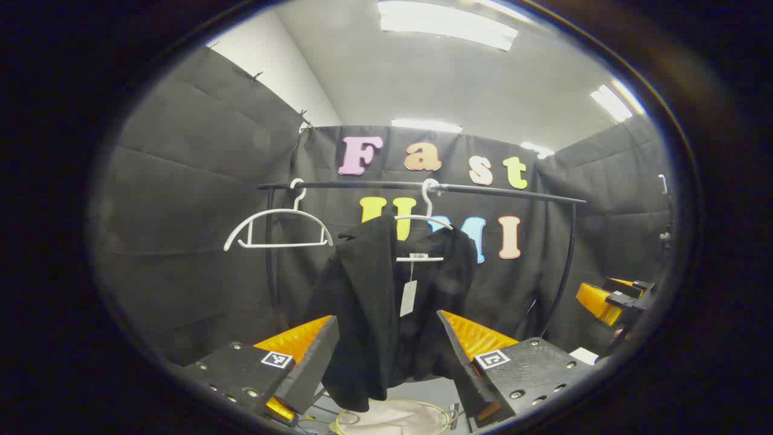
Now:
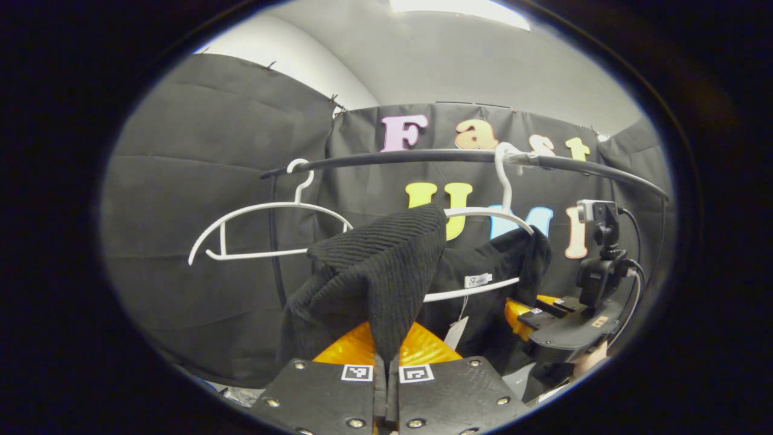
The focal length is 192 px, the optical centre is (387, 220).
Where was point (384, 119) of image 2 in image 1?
[345, 139]
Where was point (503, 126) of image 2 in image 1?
[448, 148]
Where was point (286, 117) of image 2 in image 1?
[261, 130]
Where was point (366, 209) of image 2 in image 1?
[325, 219]
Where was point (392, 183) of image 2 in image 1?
[347, 198]
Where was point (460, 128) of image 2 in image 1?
[410, 150]
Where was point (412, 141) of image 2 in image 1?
[367, 160]
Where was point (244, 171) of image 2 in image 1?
[224, 178]
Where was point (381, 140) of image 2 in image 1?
[341, 158]
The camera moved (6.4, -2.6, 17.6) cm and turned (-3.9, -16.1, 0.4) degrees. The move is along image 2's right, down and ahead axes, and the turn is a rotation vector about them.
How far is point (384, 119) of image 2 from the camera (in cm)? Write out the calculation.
In image 1: (345, 139)
Lens distortion: too large to triangulate
Depth by eye ≈ 106.3 cm
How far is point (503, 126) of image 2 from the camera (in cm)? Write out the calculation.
In image 1: (448, 148)
Lens distortion: too large to triangulate
Depth by eye ≈ 79.0 cm
